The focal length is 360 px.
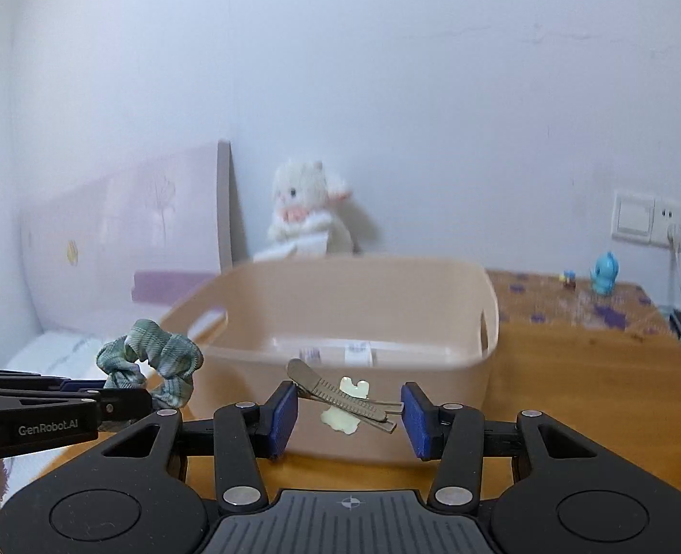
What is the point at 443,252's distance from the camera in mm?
682

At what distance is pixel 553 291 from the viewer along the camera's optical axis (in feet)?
1.778

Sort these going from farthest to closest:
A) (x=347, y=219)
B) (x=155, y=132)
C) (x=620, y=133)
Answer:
(x=155, y=132) > (x=347, y=219) > (x=620, y=133)

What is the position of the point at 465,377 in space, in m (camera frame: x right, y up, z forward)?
(0.080, -0.063, 0.213)

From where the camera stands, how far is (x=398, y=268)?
0.405 metres

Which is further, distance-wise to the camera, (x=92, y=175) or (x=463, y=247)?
(x=92, y=175)

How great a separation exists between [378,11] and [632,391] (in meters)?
0.730

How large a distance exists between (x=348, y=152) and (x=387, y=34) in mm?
252

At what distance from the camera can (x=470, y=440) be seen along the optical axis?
74 mm

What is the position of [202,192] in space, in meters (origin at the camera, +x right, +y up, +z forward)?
(-0.315, 0.197, 0.765)

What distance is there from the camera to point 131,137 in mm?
868

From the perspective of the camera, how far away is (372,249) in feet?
2.417

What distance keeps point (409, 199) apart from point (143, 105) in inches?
30.44

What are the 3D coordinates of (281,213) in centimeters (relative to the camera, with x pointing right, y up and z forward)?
(-11.0, 11.7, 65.3)

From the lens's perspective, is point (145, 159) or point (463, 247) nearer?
point (463, 247)

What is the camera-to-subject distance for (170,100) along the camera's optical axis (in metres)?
0.779

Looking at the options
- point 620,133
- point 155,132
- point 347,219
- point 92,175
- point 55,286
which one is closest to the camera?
point 620,133

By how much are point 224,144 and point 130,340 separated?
66.2 cm

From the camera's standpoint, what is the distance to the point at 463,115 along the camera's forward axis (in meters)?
0.572

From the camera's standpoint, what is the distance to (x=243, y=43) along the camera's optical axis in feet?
2.172

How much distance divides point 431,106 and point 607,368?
1.684 ft

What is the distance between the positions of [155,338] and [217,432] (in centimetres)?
15.6

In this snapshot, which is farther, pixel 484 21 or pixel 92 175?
pixel 92 175
